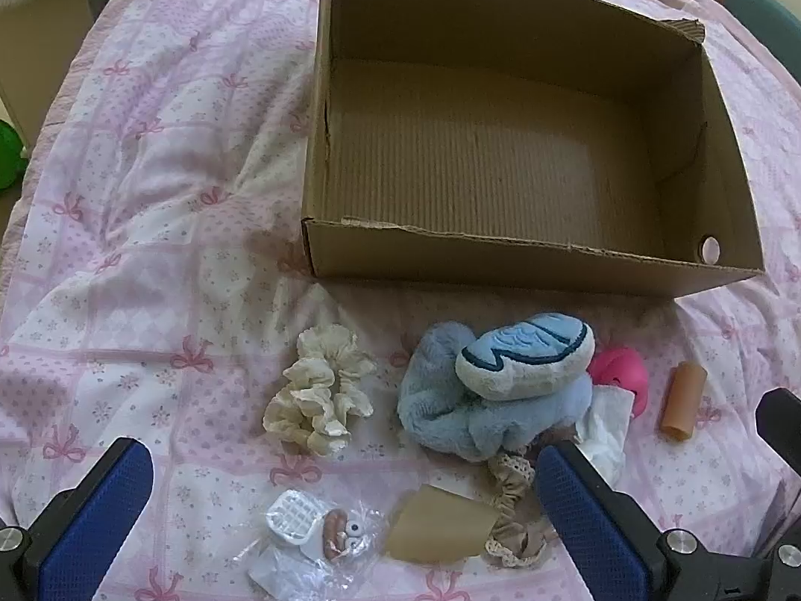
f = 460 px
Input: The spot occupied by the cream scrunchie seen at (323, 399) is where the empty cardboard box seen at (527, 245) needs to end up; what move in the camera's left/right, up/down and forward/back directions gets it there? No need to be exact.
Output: left 9 centimetres, then down 7 centimetres, then forward 1 centimetre
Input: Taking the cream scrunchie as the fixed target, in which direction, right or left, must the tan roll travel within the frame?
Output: left
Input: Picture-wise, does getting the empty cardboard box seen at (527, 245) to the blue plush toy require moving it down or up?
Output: down
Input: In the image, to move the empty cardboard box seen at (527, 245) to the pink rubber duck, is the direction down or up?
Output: down
